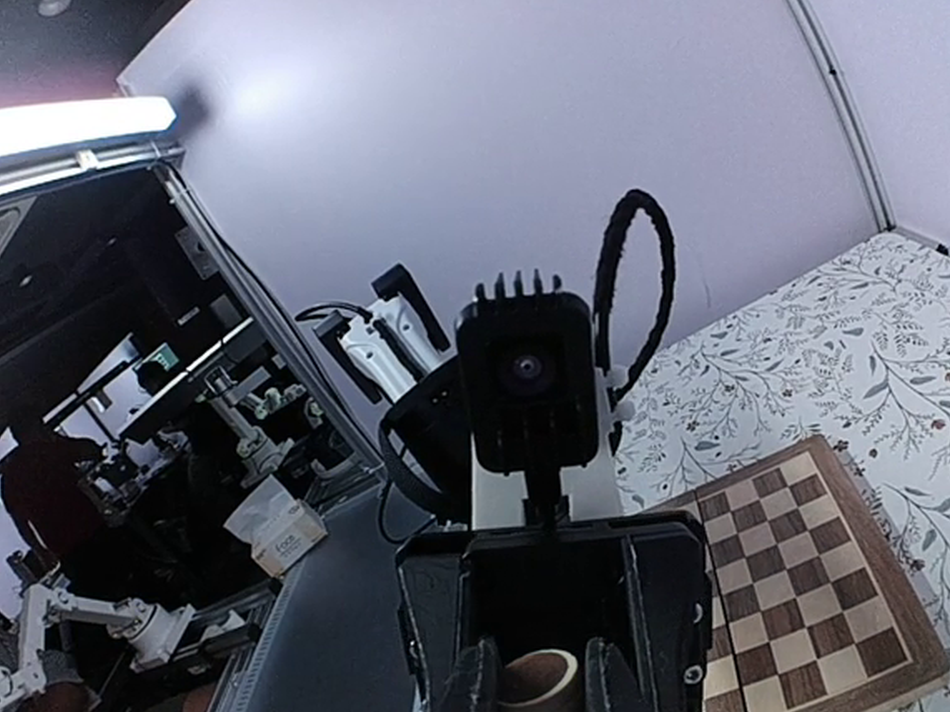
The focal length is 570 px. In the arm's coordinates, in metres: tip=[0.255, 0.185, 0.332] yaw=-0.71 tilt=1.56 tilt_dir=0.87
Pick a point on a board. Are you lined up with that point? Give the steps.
Board: at (824, 639)
Where the gripper would land, going straight down: below the image
Offset right in the image: about 0.068 m
Offset up in the image: about 0.166 m
Image right, in the arm's axes = (cos(yaw), sin(yaw)) = (cos(-0.71), sin(-0.71)) = (0.758, -0.652)
Image up, in the arm's axes = (-sin(yaw), cos(yaw)) = (0.652, 0.758)
Move = offset right * image right + offset up * image up = 0.068 * (0.758, -0.652) + 0.166 * (0.652, 0.758) = (0.160, 0.081) m
New position = tip + move = (0.255, 0.185) + (0.160, 0.081) = (0.415, 0.266) m
Length of the move = sqrt(0.160^2 + 0.081^2) = 0.179 m
Lined up (within 0.02 m)? 0.179 >= 0.02, so no
